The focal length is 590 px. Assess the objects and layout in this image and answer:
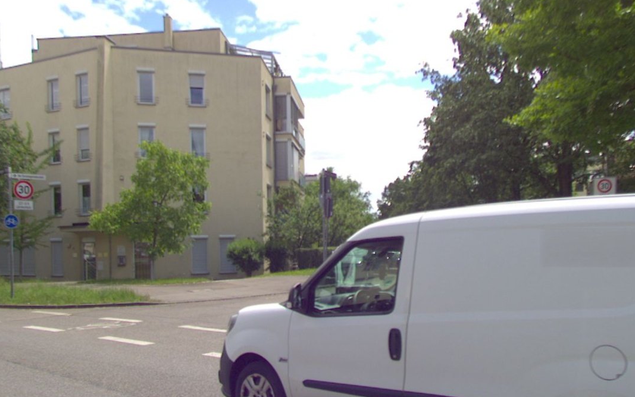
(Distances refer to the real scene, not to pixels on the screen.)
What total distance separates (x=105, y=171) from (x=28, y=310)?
15.2 m

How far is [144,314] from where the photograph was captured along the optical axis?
47.4ft

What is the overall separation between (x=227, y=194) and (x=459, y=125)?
52.5 feet

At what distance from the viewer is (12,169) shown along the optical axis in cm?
2205

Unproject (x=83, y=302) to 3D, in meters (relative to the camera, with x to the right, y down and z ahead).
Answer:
(-6.68, 2.87, 16.56)

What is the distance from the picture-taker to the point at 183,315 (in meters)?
14.1

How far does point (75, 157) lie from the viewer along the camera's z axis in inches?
1274

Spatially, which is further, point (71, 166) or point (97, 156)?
point (71, 166)

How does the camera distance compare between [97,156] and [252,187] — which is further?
[252,187]

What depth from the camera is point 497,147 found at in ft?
119

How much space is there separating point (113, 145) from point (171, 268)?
699 centimetres

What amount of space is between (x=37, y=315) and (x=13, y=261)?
882 inches

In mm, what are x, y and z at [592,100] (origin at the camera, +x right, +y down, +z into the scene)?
(4045, -1386, 9005)

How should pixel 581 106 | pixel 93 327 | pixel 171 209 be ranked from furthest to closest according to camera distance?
1. pixel 171 209
2. pixel 93 327
3. pixel 581 106

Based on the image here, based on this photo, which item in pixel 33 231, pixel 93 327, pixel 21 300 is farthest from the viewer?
pixel 33 231

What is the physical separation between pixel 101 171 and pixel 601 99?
2611 cm

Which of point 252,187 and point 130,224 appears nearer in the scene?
point 130,224

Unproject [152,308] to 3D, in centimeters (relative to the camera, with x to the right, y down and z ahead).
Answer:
(-447, 289, 1571)

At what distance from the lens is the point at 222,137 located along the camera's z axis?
1308 inches

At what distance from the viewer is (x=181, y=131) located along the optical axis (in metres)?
32.6

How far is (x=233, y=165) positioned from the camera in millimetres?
33278

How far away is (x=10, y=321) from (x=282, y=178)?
25.0m

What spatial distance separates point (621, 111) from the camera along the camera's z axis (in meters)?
8.74
